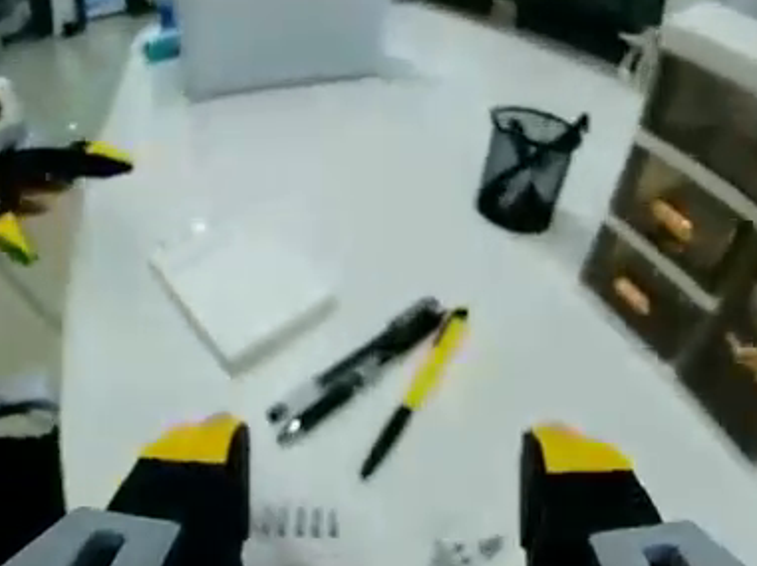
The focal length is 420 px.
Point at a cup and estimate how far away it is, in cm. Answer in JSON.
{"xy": [527, 167], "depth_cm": 34.7}
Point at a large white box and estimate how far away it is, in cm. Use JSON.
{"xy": [281, 12], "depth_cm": 56.8}
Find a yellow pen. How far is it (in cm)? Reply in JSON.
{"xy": [420, 384], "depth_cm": 24.3}
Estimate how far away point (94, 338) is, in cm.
24.3
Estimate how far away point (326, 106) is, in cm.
59.9
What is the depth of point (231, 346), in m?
0.24
